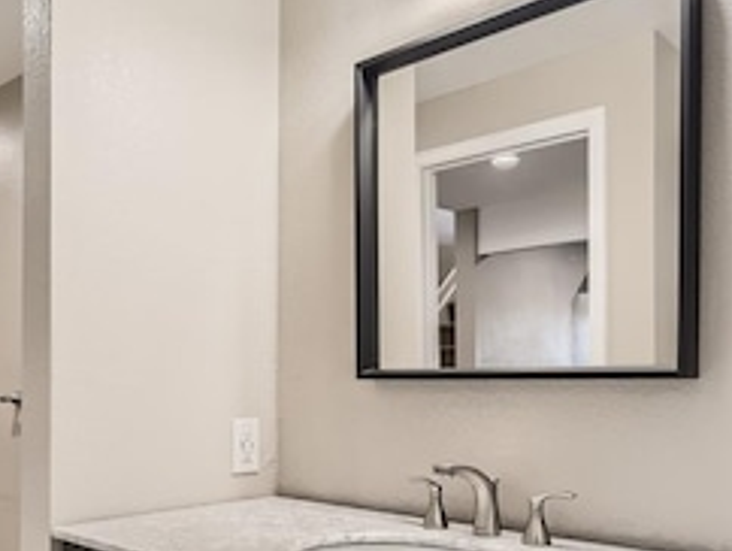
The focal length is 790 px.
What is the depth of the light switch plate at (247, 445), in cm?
190.3
